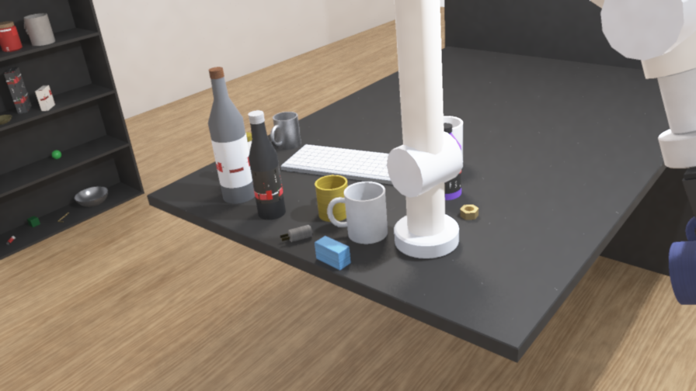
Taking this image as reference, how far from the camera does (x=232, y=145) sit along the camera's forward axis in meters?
1.347

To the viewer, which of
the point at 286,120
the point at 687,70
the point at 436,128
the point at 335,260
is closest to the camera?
the point at 687,70

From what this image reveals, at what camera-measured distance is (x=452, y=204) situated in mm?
1328

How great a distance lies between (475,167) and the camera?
1.472m

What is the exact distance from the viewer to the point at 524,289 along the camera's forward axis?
105.6cm

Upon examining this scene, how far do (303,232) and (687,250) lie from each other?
696 mm

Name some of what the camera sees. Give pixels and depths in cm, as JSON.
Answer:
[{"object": "bottle", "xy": [265, 171], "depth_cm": 128.0}, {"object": "mug", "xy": [330, 195], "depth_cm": 127.6}, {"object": "keyboard", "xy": [339, 164], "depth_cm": 151.0}]

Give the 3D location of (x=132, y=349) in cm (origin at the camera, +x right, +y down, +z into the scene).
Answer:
(-72.4, 51.8, 210.3)

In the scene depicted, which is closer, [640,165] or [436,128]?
[436,128]

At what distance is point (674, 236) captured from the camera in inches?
83.93

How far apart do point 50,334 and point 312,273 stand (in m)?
1.455

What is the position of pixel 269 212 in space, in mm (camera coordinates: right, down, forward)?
(-167, 37, 1326)

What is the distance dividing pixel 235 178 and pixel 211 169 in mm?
225

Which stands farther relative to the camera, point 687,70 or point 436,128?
point 436,128

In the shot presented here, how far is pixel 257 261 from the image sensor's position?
250.9 centimetres

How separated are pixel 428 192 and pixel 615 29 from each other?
0.480 m

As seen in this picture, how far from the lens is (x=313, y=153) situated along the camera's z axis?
157.8 cm

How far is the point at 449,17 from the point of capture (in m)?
2.327
